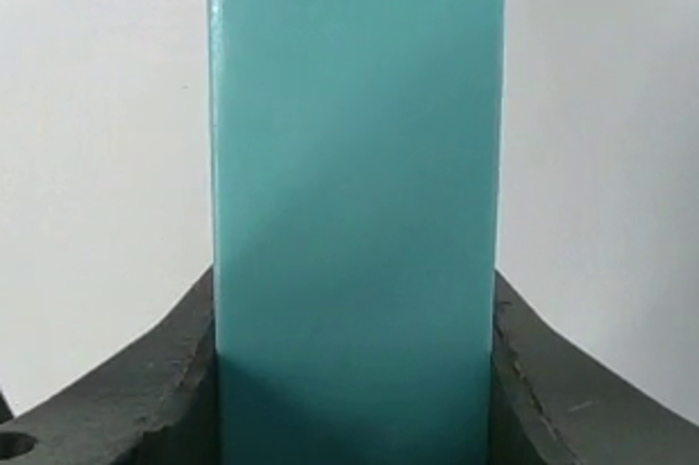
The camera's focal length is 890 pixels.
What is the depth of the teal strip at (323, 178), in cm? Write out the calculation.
True size ≈ 3.4 cm
Edge pixels: (216, 178), (495, 178)
Apparent size = 495 − 216 = 279 px
Depth = focal length × true size / apparent size = 890 × 3.4 / 279 = 10.8 cm
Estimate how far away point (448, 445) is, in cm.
11.2
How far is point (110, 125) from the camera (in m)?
0.42
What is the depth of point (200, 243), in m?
0.38
